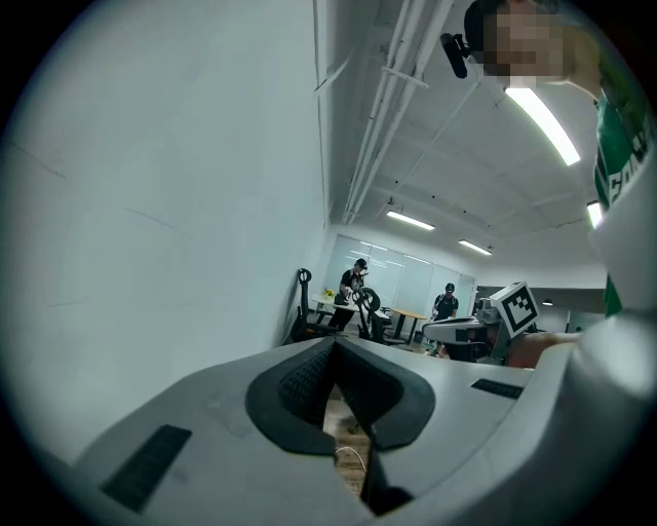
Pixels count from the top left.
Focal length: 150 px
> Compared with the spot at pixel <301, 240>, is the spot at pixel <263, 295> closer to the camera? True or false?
True
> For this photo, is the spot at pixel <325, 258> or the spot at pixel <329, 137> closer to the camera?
The spot at pixel <329, 137>
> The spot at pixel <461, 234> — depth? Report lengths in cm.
About 400 centimetres
